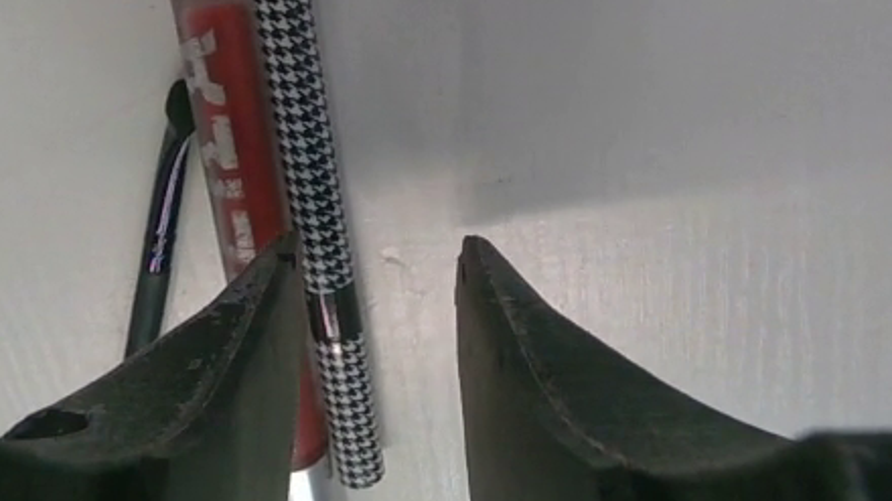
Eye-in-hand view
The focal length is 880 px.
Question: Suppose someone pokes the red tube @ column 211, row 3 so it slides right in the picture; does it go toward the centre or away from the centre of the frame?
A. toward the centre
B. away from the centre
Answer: A.

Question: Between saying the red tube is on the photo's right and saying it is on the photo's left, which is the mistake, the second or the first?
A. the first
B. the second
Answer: A.

